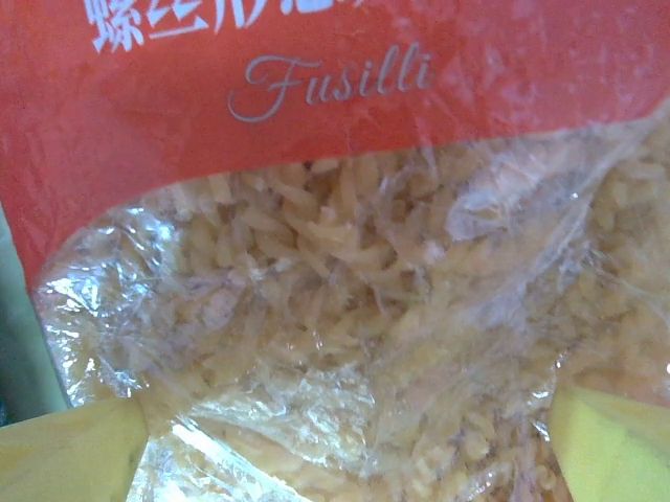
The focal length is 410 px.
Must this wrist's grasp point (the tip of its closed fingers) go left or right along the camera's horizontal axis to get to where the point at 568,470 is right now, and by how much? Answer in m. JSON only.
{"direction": "right", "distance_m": 0.048}

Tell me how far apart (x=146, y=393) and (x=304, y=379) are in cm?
3.8

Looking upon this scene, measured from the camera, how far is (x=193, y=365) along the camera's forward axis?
95 mm

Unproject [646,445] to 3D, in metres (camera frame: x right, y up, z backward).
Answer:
(0.050, -0.031, -0.065)

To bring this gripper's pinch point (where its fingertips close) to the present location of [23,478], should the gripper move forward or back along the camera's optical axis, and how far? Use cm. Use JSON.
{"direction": "back", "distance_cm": 3.2}

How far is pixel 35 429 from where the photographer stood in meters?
0.074

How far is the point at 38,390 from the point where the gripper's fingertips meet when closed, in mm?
103

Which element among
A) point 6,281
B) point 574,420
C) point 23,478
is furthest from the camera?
point 6,281

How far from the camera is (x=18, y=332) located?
0.123 meters

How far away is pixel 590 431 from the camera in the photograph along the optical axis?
7.8 cm

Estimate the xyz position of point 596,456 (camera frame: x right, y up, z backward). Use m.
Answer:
(0.049, -0.039, -0.077)

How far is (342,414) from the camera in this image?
98mm

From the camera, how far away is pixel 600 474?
0.249ft

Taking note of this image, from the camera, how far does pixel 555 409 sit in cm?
9.1

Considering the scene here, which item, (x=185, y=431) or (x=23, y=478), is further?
(x=185, y=431)

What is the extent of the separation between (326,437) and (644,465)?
63 millimetres

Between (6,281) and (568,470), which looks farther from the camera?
(6,281)

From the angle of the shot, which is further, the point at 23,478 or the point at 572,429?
the point at 572,429

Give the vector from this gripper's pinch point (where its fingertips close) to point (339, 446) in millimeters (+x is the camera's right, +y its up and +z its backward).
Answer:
(-1, -11, -7)

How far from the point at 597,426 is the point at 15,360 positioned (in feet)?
0.514

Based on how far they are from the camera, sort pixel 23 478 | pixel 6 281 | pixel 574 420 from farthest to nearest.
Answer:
pixel 6 281, pixel 574 420, pixel 23 478

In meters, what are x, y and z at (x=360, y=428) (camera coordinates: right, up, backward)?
(0.006, -0.043, -0.099)

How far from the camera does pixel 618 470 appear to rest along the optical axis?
7.1cm

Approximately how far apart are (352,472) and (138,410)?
5.3cm

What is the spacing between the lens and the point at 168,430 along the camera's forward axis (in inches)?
3.87

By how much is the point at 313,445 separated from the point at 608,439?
63mm
